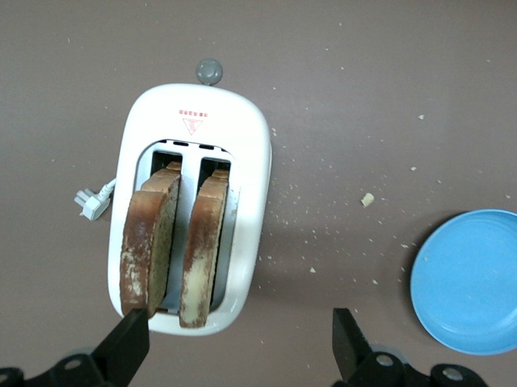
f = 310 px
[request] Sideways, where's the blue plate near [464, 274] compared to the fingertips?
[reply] Around 29.0 centimeters to the right.
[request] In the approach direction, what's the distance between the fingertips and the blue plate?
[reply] Approx. 26.0 centimeters.
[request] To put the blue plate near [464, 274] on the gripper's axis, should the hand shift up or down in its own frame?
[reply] Move the gripper down.
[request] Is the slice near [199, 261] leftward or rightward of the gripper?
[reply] Left, that's it.
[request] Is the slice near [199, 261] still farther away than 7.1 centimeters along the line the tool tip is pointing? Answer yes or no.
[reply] no
